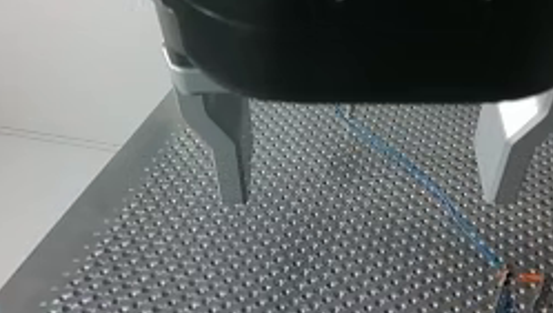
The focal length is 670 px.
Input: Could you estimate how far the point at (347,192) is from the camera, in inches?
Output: 30.6 inches
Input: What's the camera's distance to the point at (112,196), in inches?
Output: 30.4 inches
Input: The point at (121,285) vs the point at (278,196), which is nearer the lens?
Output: The point at (121,285)
